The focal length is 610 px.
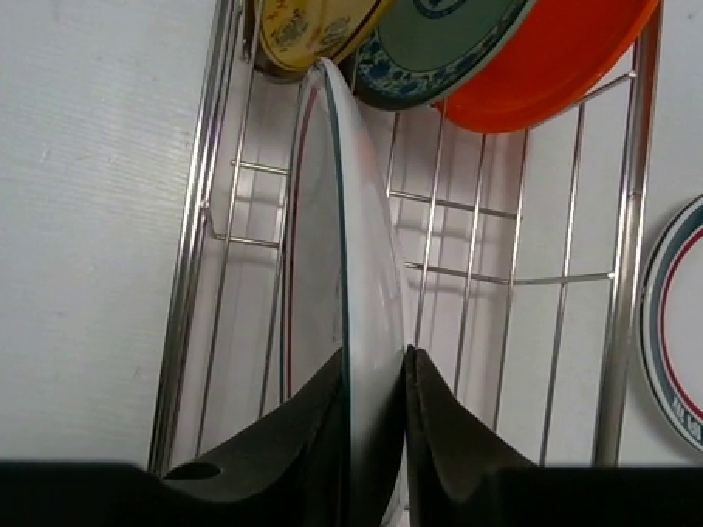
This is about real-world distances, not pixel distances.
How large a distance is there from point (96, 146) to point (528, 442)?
30.9cm

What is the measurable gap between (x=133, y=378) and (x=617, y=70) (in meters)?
0.368

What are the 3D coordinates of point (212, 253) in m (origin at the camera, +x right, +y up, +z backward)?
(-0.072, 0.005, -0.327)

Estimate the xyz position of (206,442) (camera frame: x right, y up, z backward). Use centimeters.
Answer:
(-7.6, -9.5, -32.3)

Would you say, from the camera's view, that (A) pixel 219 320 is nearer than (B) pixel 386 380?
No

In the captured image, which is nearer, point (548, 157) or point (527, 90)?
point (527, 90)

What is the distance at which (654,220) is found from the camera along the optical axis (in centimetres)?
41.5

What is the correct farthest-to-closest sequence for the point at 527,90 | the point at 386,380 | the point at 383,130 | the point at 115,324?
the point at 383,130 → the point at 115,324 → the point at 527,90 → the point at 386,380

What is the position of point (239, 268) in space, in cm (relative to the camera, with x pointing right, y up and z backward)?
(-6.0, -0.3, -33.6)

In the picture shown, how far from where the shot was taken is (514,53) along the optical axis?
0.273 meters

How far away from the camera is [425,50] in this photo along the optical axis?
293 millimetres

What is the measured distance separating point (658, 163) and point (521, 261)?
0.133 meters

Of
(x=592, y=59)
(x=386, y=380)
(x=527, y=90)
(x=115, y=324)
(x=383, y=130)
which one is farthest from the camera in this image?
(x=383, y=130)

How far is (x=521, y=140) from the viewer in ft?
1.292

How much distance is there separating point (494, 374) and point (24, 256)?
27.4 centimetres

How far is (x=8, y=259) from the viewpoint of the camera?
0.324m

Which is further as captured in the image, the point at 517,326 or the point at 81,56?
the point at 517,326

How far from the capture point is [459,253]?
1.238ft

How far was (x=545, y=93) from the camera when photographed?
0.264 meters

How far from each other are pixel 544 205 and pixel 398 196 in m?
0.104

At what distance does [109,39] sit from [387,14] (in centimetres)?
15.1

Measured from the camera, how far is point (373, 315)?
0.126m

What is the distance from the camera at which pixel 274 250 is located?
343mm
